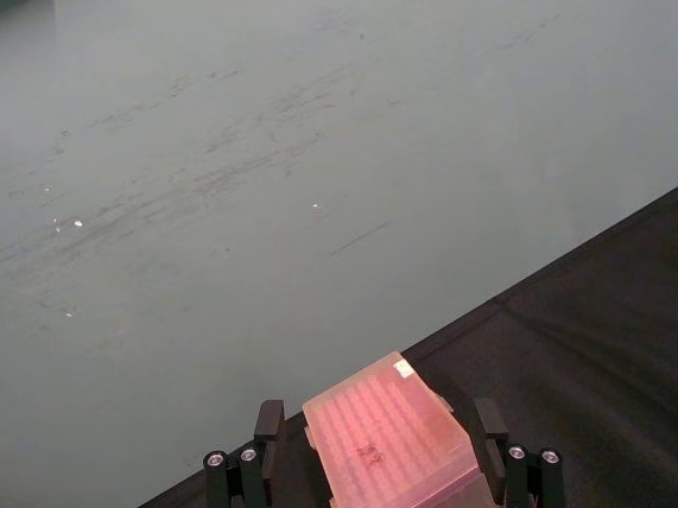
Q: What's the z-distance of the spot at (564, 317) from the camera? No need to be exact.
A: I'd estimate 0.37m.
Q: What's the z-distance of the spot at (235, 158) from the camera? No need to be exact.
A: I'd estimate 0.66m.
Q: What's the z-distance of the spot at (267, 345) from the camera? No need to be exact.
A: I'd estimate 0.74m.
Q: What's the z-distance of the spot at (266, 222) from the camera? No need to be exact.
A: I'd estimate 0.69m.
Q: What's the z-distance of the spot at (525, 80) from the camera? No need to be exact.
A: I'd estimate 0.77m.
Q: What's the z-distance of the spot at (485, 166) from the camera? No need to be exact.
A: I'd estimate 0.79m.
